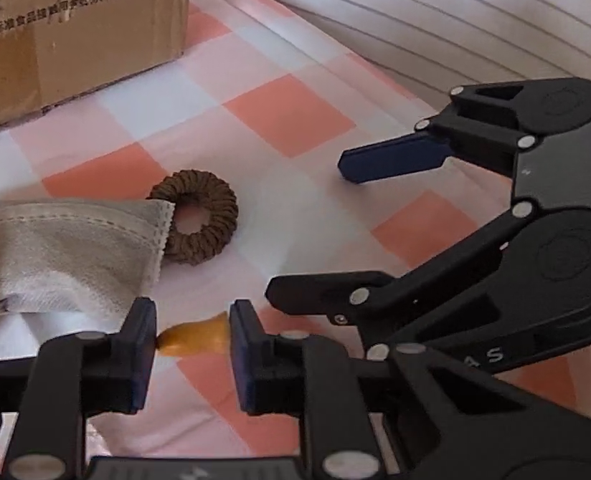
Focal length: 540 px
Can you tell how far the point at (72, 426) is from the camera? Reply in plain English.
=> Roughly 69 millimeters from the viewpoint.
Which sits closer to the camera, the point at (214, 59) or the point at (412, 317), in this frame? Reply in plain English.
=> Closer: the point at (412, 317)
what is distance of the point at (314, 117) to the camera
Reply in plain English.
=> Its depth is about 303 millimeters.
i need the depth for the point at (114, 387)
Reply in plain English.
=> It's 98 millimeters away.
